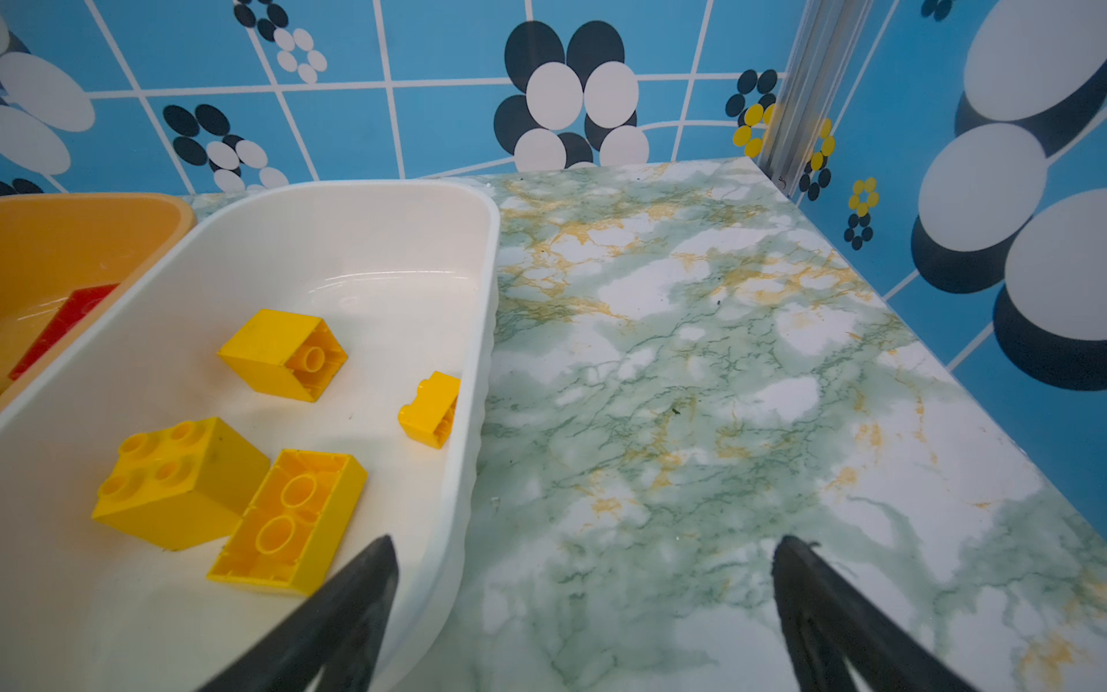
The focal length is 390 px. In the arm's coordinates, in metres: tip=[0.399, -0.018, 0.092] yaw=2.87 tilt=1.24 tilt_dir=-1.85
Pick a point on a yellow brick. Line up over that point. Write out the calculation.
Yellow brick: pixel (179, 488)
Spot straight below the gripper: (575, 626)
Offset right in the picture ≈ -0.149 m
Offset up in the picture ≈ 0.034 m
Picture right, in the arm's axes = (cos(yaw), sin(yaw)) = (cos(2.87), sin(2.87)) = (-0.963, 0.268)
Picture up, in the arm's axes = (-sin(yaw), cos(yaw)) = (-0.268, -0.963)
Move = offset right × picture right + offset up × picture up = -0.149 × (-0.963, 0.268) + 0.034 × (-0.268, -0.963) = (0.134, -0.073) m
Target = tip + move = (0.399, -0.018) + (0.134, -0.073) = (0.533, -0.091) m
Distance to move = √(0.134² + (-0.073)²) = 0.153 m
Lined up before the move (within 0.02 m)? 0.153 ≥ 0.02, so no
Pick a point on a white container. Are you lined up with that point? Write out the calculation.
White container: pixel (371, 255)
Spot straight below the gripper: (575, 626)
Offset right in the picture ≈ -0.141 m
Offset up in the picture ≈ 0.194 m
Picture right, in the arm's axes = (cos(yaw), sin(yaw)) = (cos(2.87), sin(2.87)) = (-0.963, 0.268)
Picture up, in the arm's axes = (-sin(yaw), cos(yaw)) = (-0.268, -0.963)
Move = offset right × picture right + offset up × picture up = -0.141 × (-0.963, 0.268) + 0.194 × (-0.268, -0.963) = (0.084, -0.225) m
Target = tip + move = (0.399, -0.018) + (0.084, -0.225) = (0.483, -0.243) m
Distance to move = √(0.084² + (-0.225)²) = 0.240 m
Lined up (within 0.02 m)? 0.240 ≥ 0.02, so no
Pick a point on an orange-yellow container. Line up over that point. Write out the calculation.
Orange-yellow container: pixel (128, 232)
Spot straight below the gripper: (575, 626)
Offset right in the picture ≈ -0.272 m
Offset up in the picture ≈ 0.179 m
Picture right, in the arm's axes = (cos(yaw), sin(yaw)) = (cos(2.87), sin(2.87)) = (-0.963, 0.268)
Picture up, in the arm's axes = (-sin(yaw), cos(yaw)) = (-0.268, -0.963)
Move = offset right × picture right + offset up × picture up = -0.272 × (-0.963, 0.268) + 0.179 × (-0.268, -0.963) = (0.214, -0.245) m
Target = tip + move = (0.399, -0.018) + (0.214, -0.245) = (0.613, -0.263) m
Distance to move = √(0.214² + (-0.245)²) = 0.325 m
Lined up before the move (within 0.02 m)? 0.325 ≥ 0.02, so no
